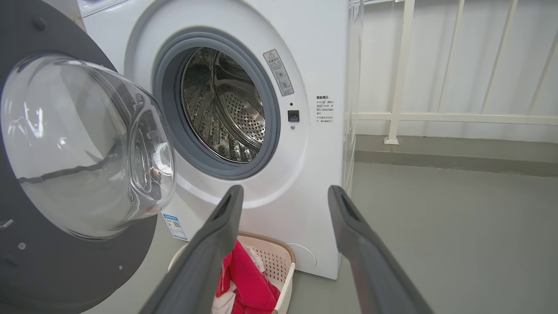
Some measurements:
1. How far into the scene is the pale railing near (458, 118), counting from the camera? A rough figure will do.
around 1073 millimeters
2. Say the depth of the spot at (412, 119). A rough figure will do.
around 1157 millimeters
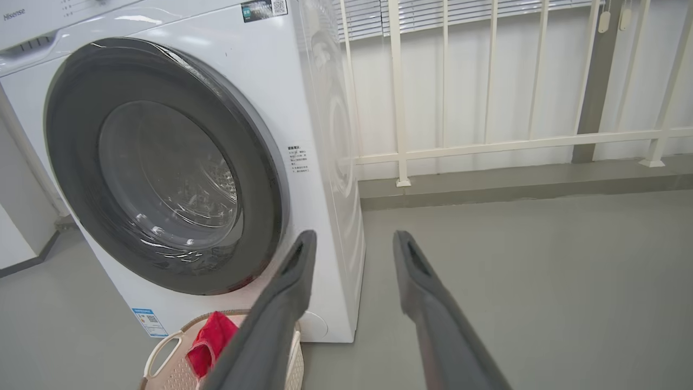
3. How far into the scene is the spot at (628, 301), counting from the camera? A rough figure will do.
around 643 millimeters
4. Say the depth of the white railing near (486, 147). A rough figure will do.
around 1289 millimeters
